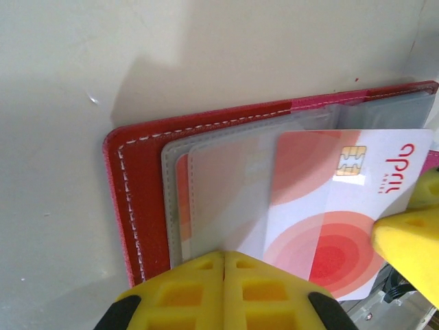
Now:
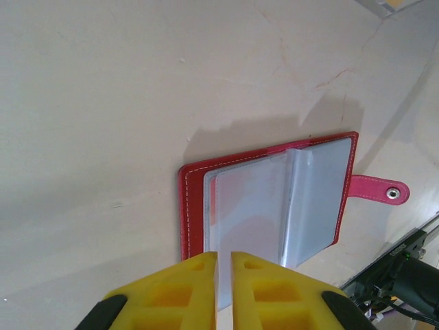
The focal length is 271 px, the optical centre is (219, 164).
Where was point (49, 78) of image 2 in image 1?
out of view
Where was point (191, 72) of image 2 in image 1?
out of view
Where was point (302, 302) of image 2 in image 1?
on the gripper
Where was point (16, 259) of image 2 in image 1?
out of view
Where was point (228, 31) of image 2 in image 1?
out of view
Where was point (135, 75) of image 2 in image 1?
out of view
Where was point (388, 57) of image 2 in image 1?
out of view
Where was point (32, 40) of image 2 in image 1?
out of view
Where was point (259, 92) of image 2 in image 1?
out of view
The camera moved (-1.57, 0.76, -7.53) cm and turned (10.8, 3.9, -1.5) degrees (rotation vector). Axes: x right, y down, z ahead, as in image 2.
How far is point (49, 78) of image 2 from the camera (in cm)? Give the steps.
Match in image 1: out of view, so can't triangulate
Depth ≈ 9.1 cm
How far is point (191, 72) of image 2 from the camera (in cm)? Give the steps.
Match in image 1: out of view, so can't triangulate
Depth ≈ 12.1 cm
